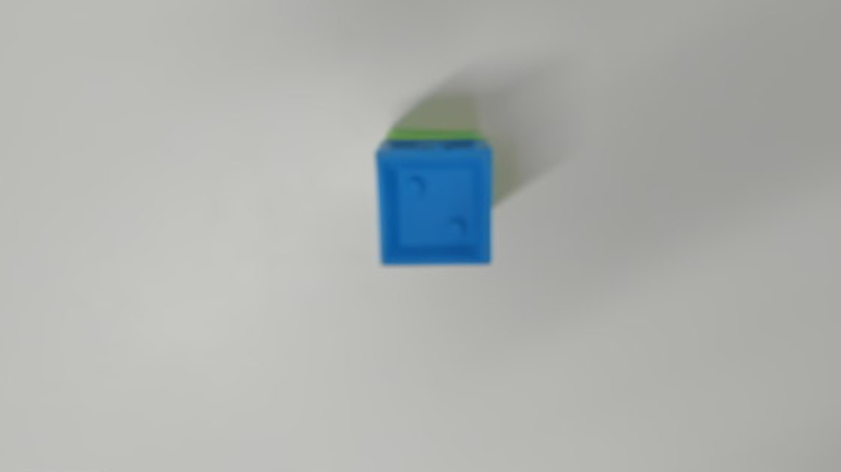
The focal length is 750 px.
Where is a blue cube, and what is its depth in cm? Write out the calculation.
Position in the image: (434, 182)
Endpoints: (379, 202), (491, 202)
Span in pixels = 491 − 379 = 112 px
Actual span ≈ 5.2 cm
Depth = focal length × actual span / span in pixels = 750 × 5.2 / 112 = 34.8 cm
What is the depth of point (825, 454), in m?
0.51
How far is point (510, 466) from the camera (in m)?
0.51
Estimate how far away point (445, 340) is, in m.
0.48
